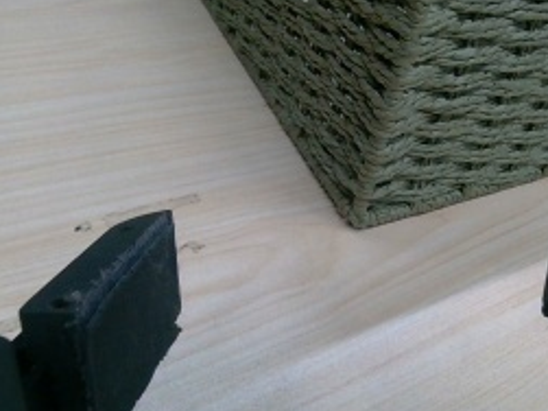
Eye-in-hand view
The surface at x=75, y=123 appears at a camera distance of 24.9 cm.
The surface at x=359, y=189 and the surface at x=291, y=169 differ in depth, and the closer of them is the surface at x=359, y=189.
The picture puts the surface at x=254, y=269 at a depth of 19.5 cm.
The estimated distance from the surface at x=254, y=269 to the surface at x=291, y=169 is 6.3 cm.
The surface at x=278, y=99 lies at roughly 25.5 cm from the camera.
